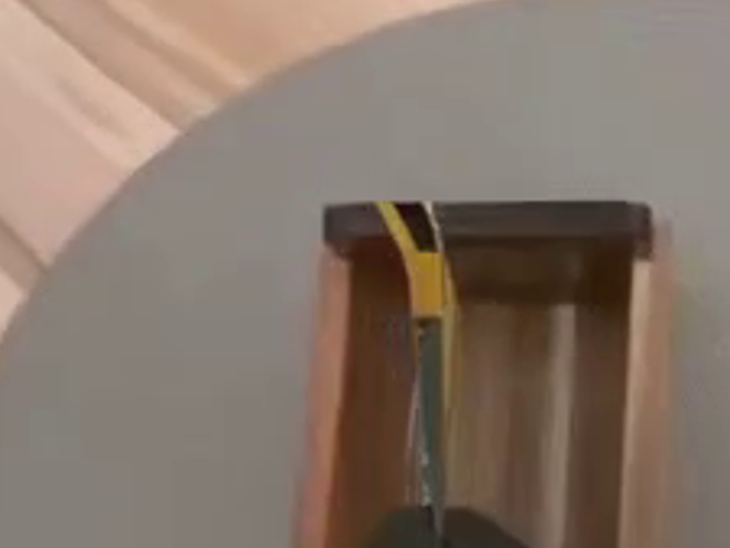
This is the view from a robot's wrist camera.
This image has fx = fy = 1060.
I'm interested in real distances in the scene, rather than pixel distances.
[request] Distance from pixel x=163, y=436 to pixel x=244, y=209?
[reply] 7.0 centimetres.
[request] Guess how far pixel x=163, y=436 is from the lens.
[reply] 29.8 centimetres.
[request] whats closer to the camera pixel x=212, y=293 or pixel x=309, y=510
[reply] Pixel x=309, y=510.
